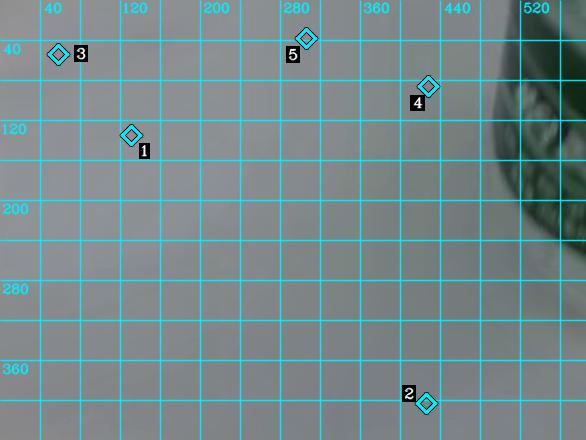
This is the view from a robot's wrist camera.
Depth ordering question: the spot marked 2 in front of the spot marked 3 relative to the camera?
yes
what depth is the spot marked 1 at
Estimated at 26.4 centimeters.
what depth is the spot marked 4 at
About 26.4 centimeters from the camera.
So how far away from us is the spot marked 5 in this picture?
Its depth is about 27.3 centimeters.
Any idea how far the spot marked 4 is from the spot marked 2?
It's about 7.4 centimeters.
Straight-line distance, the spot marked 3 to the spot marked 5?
Approximately 5.6 centimeters.
